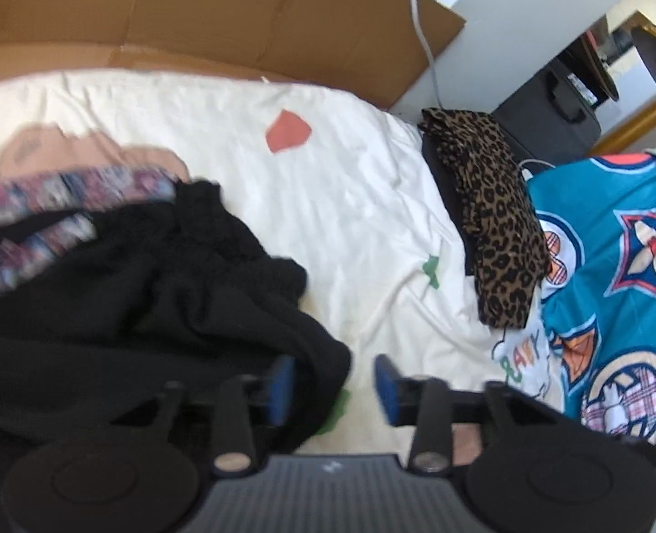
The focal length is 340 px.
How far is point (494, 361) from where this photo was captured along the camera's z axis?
14.57 inches

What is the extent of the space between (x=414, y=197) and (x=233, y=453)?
0.408m

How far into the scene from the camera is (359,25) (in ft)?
1.237

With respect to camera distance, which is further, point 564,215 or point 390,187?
point 564,215

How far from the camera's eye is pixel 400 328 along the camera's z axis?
1.074 ft

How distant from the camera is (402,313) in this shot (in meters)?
0.336

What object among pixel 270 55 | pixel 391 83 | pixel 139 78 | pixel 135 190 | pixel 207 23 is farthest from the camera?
pixel 391 83

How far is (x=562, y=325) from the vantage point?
0.450 metres

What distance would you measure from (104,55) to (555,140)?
3.381 ft

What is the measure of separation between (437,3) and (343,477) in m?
0.502

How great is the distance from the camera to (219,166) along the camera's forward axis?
0.306 meters

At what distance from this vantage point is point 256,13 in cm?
34.8

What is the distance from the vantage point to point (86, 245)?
18.5cm

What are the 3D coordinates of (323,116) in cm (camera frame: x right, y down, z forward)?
(-0.6, -19.7, 41.2)

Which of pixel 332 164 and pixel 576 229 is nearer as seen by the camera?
pixel 332 164

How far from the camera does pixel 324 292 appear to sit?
30.2cm

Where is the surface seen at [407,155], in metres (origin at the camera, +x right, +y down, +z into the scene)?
(0.115, -0.162, 0.462)

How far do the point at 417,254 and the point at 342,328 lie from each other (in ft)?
0.449

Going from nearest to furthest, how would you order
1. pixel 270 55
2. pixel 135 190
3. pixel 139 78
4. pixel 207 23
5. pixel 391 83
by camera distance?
pixel 135 190 → pixel 139 78 → pixel 207 23 → pixel 270 55 → pixel 391 83

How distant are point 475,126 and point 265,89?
0.348 meters

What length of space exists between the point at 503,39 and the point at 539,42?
0.080 meters

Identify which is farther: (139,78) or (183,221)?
(139,78)

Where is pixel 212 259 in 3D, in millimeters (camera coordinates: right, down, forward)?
(-78, -5, 219)
